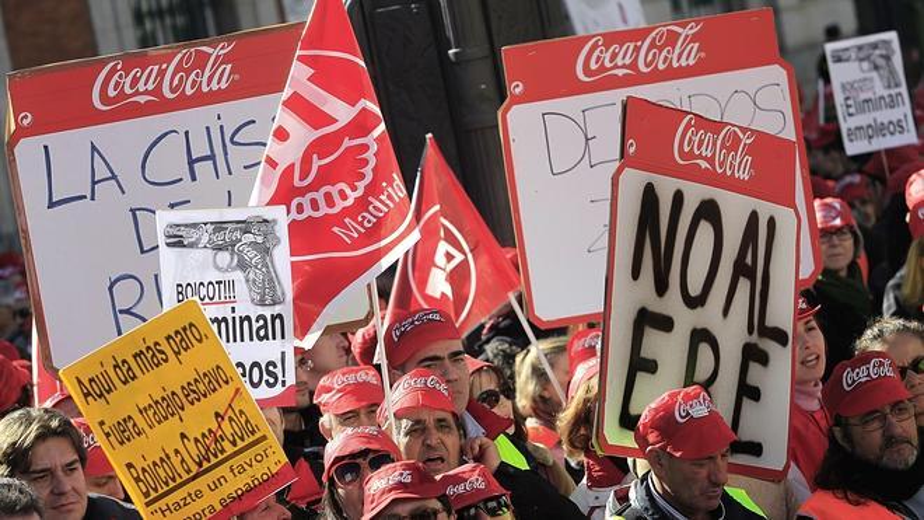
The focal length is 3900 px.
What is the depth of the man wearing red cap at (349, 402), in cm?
1200.8
